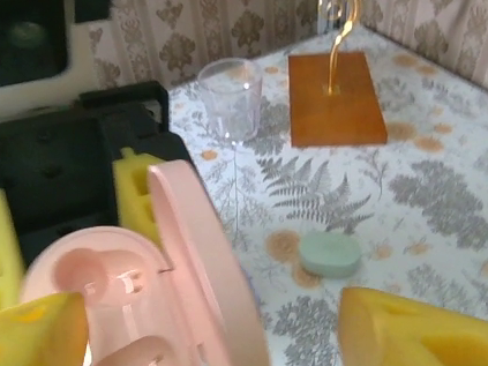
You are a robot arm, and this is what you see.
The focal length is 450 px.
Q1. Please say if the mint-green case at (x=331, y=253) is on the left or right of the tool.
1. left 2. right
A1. 2

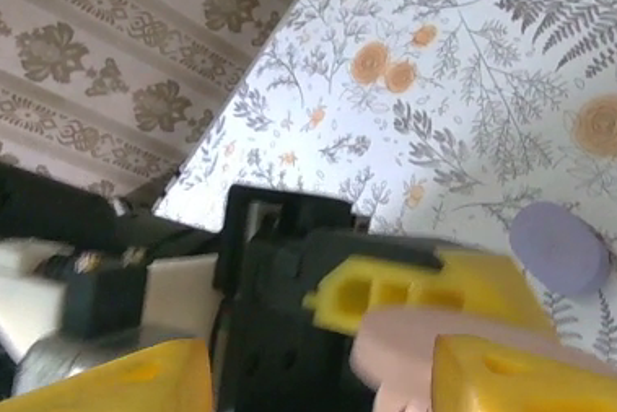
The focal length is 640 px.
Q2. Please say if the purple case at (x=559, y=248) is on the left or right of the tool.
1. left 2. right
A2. 2

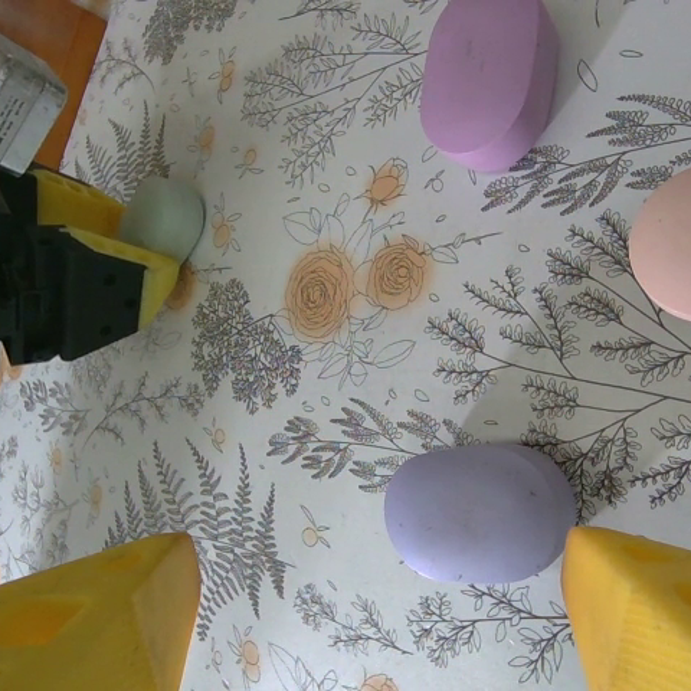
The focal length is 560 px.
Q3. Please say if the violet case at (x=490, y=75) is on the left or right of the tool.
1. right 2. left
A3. 1

